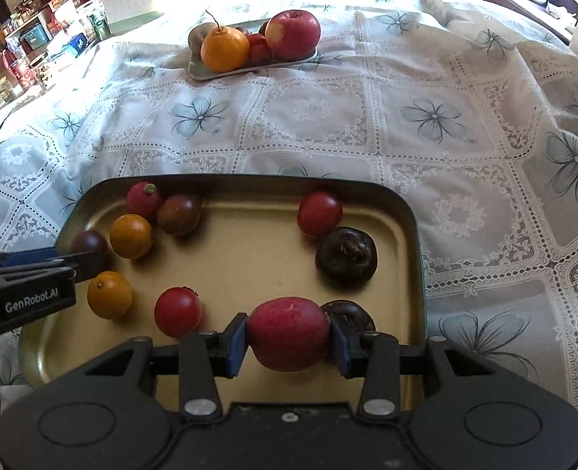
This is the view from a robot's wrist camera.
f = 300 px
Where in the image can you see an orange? [109, 294]
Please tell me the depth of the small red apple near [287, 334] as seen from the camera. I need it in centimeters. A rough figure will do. approximately 11 centimeters
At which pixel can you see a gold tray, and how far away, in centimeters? [410, 239], 21 centimeters
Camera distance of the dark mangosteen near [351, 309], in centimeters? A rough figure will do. approximately 19 centimeters
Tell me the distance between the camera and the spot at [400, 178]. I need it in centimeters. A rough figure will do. approximately 25 centimeters
